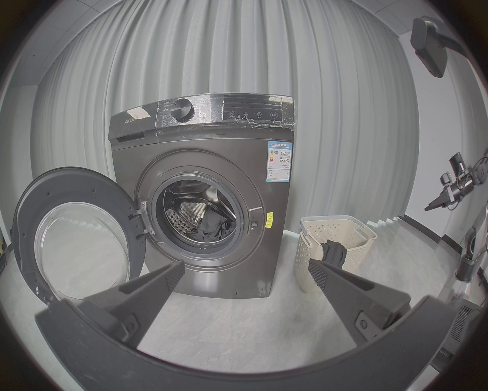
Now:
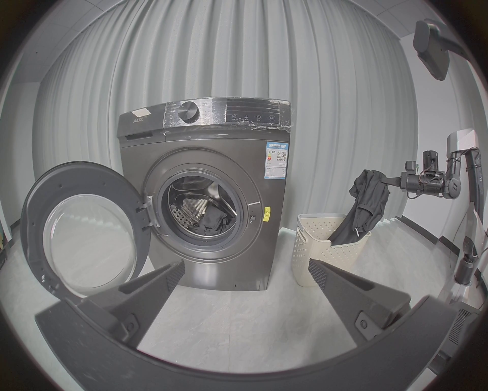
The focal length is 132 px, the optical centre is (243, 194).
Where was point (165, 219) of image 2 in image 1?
[160, 226]
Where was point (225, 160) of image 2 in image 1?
[222, 162]
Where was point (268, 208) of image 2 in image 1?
[271, 214]
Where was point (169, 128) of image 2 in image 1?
[161, 129]
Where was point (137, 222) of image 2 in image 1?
[130, 230]
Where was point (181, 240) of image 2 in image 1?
[178, 248]
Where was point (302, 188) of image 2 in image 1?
[304, 189]
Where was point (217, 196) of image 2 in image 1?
[216, 199]
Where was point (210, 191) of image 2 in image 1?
[209, 194]
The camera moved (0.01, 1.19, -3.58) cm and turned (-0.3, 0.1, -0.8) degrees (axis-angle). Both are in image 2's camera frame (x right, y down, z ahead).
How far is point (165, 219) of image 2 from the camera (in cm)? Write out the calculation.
Match in image 1: (160, 226)
Lens distortion: too large to triangulate
Depth by eye ≈ 46.8 cm
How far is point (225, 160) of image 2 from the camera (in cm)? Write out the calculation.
Match in image 1: (222, 162)
Lens distortion: small
Corrected for the turn = (222, 162) rotated by (0.3, -0.1, 0.8) degrees = (222, 161)
Disparity in x = 222 − 225 = -3 px, too small to triangulate
Depth by eye ≈ 38.9 cm
